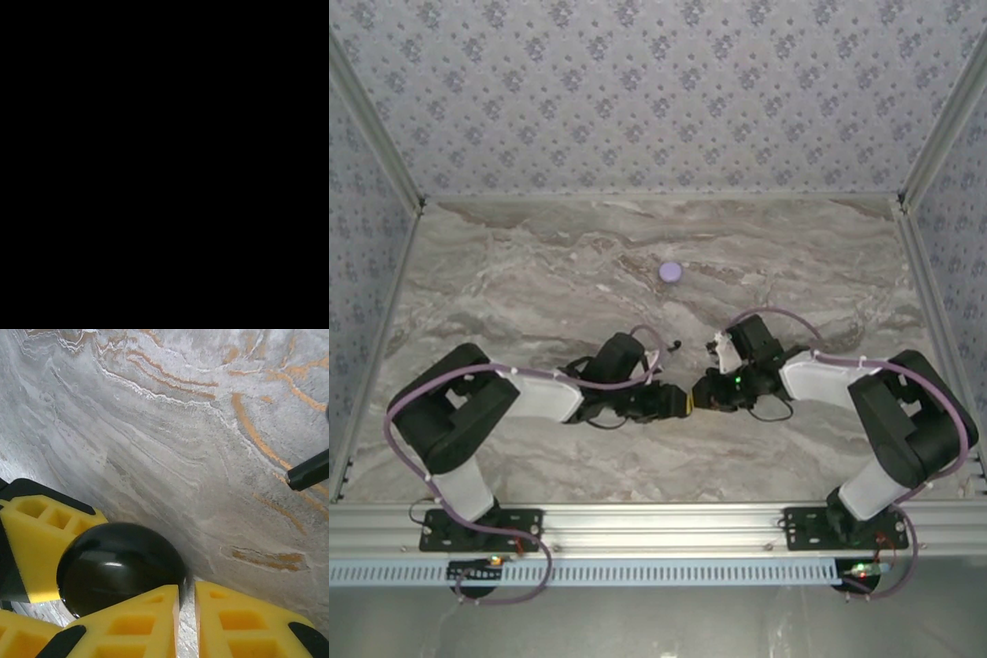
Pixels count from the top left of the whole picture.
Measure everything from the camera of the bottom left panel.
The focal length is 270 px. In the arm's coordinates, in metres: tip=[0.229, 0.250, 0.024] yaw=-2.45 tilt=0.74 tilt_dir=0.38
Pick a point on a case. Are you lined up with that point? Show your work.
Case: at (117, 565)
Where the gripper would land if lowered vertically: (205, 581)
Gap right in the picture ≈ -0.016 m
Gap up in the picture ≈ 0.012 m
Picture right, in the arm's axes = (cos(yaw), sin(yaw)) = (cos(-2.45), sin(-2.45)) = (-0.770, -0.638)
Picture up, in the arm's axes = (-sin(yaw), cos(yaw)) = (0.638, -0.770)
Move = gap right × picture right + gap up × picture up = -0.016 × (-0.770, -0.638) + 0.012 × (0.638, -0.770) = (0.020, 0.001) m
Target = tip + move = (0.229, 0.250) + (0.020, 0.001) = (0.249, 0.251) m
Distance to move = √(0.020² + 0.001²) = 0.02002 m
Lined up (within 0.02 m)? 0.02002 ≥ 0.02, so no
